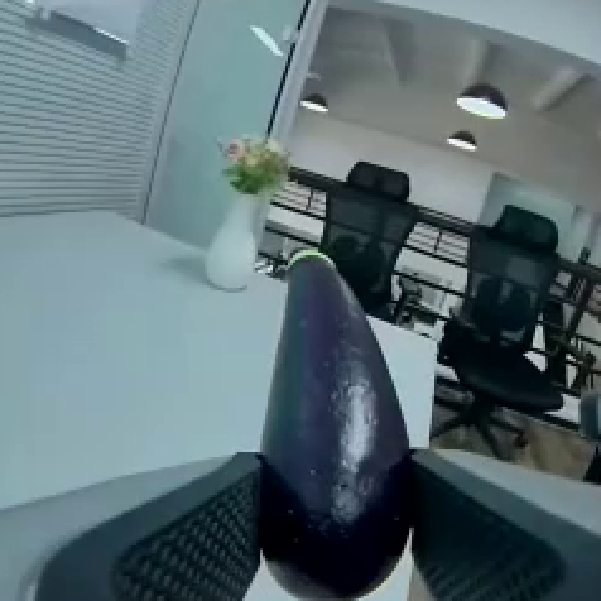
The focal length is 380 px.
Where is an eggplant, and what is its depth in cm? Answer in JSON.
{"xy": [334, 481], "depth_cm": 9.7}
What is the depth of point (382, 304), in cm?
222.7
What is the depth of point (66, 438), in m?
0.298
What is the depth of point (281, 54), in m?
2.058
